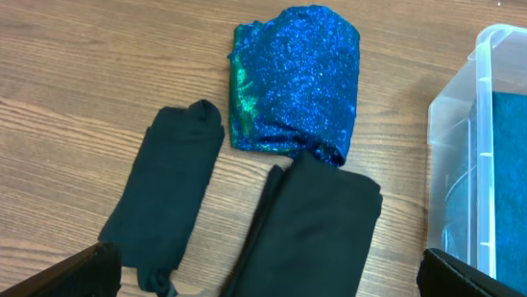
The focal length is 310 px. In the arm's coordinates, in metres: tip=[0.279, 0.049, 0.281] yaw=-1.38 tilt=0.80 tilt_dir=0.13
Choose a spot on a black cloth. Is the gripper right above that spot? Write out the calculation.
Black cloth: pixel (151, 221)
Going straight down, the gripper lands at: (253, 259)
Error right in the image ≈ -0.117 m
Error up in the image ≈ 0.040 m
Image right, in the arm's axes = (cos(yaw), sin(yaw)) = (cos(-1.38), sin(-1.38)) = (0.190, -0.982)
Image up, in the arm's axes = (-sin(yaw), cos(yaw)) = (0.982, 0.190)
Move = error right × image right + error up × image up = -0.117 × (0.190, -0.982) + 0.040 × (0.982, 0.190) = (0.017, 0.122) m
Goal = tip + move = (0.279, 0.049) + (0.017, 0.122) = (0.296, 0.171) m
Length of the move = √(0.017² + 0.122²) = 0.123 m
Lined up (within 0.02 m)? 0.123 ≥ 0.02, so no
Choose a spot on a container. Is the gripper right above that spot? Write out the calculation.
Container: pixel (520, 62)
Going straight down, the gripper lands at: (253, 259)
Error right in the image ≈ 0.297 m
Error up in the image ≈ 0.211 m
Image right, in the arm's axes = (cos(yaw), sin(yaw)) = (cos(-1.38), sin(-1.38)) = (0.190, -0.982)
Image up, in the arm's axes = (-sin(yaw), cos(yaw)) = (0.982, 0.190)
Move = error right × image right + error up × image up = 0.297 × (0.190, -0.982) + 0.211 × (0.982, 0.190) = (0.264, -0.252) m
Goal = tip + move = (0.279, 0.049) + (0.264, -0.252) = (0.543, -0.203) m
Length of the move = √(0.264² + (-0.252)²) = 0.365 m
Lined up (within 0.02 m)? 0.365 ≥ 0.02, so no
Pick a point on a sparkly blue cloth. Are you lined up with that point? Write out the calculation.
Sparkly blue cloth: pixel (294, 57)
Going straight down, the gripper lands at: (253, 259)
Error right in the image ≈ 0.043 m
Error up in the image ≈ 0.230 m
Image right, in the arm's axes = (cos(yaw), sin(yaw)) = (cos(-1.38), sin(-1.38)) = (0.190, -0.982)
Image up, in the arm's axes = (-sin(yaw), cos(yaw)) = (0.982, 0.190)
Move = error right × image right + error up × image up = 0.043 × (0.190, -0.982) + 0.230 × (0.982, 0.190) = (0.234, 0.001) m
Goal = tip + move = (0.279, 0.049) + (0.234, 0.001) = (0.513, 0.050) m
Length of the move = √(0.234² + 0.001²) = 0.234 m
Lined up (within 0.02 m)? 0.234 ≥ 0.02, so no
